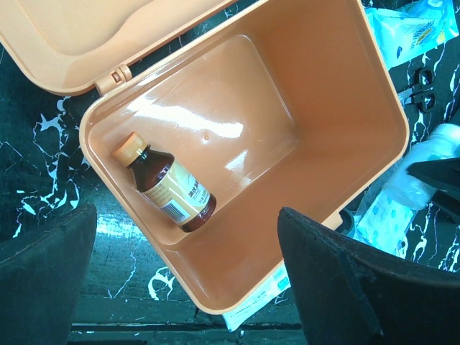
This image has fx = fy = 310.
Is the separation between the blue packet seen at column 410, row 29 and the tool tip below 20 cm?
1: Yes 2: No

2

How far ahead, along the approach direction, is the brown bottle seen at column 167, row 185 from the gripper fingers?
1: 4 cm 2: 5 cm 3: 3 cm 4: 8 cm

4

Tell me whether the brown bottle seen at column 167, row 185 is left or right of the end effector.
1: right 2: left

2

